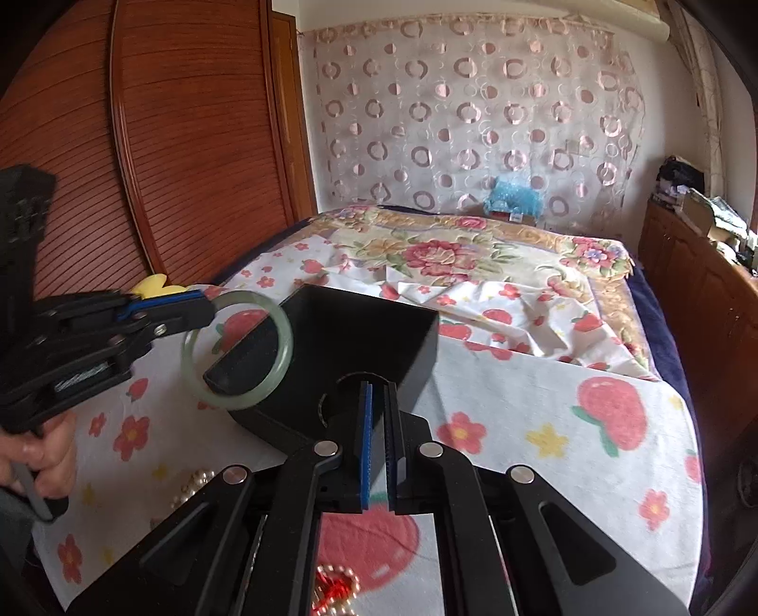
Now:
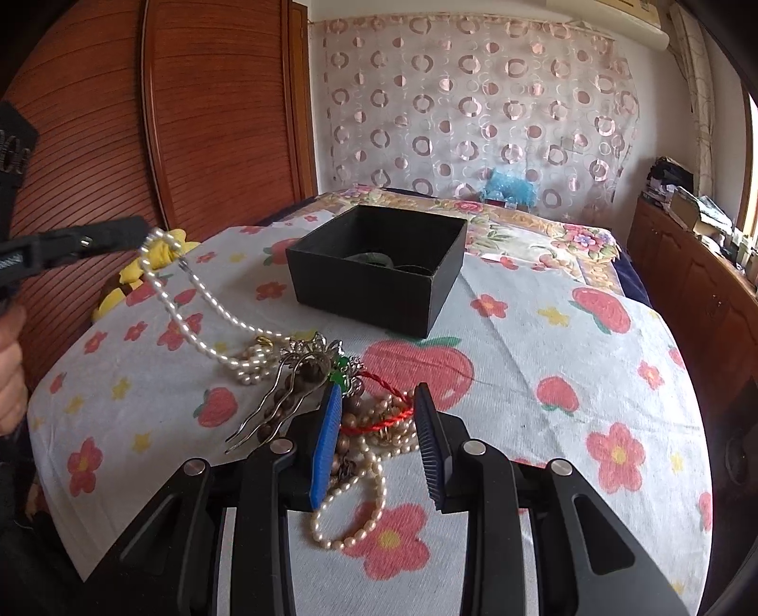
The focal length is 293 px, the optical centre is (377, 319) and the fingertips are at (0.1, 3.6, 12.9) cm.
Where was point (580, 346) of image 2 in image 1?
[573, 487]
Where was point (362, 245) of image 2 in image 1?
[319, 333]
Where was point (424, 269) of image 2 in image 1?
[386, 383]
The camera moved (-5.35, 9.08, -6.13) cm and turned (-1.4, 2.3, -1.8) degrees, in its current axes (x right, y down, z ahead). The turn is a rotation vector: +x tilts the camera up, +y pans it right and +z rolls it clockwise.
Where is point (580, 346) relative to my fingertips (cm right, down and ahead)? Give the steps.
Match in image 1: (573, 487)
Lens distortion: too large to triangulate
Estimated depth ≈ 20.8 cm
Right of the camera ≈ 17.5 cm
Down from the camera ≈ 2.3 cm
Offset = (right, down, depth) - fingertips = (17.5, 2.3, 20.8) - (0.1, 3.6, 12.9) = (17.4, -1.3, 7.9) cm
Would the fingertips close on that exact spot? no
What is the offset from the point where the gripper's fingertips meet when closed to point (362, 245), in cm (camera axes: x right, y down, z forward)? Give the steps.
Match in image 1: (319, 333)
Lens distortion: small
With the camera's turn undone = (319, 333) rotated by (1.4, -2.3, 1.8) degrees = (306, 324)
Disparity in y = 324 - 245 = 79 px
Pixels from centre = 324 - 319 = 5 px
Depth = (focal length * move down - pixels from centre * move ahead) / disparity = (293 * 9.08 - 5 * (-6.13)) / 79 = (2660.44 - (-30.65)) / 79 = 2691.09 / 79 = 34.1 cm
Right of the camera ≈ -1.9 cm
Down from the camera ≈ -8.8 cm
Offset = (right, down, depth) - fingertips = (-1.9, -8.8, 34.1) - (0.1, 3.6, 12.9) = (-2.0, -12.4, 21.2) cm
Would the fingertips close on that exact spot? no
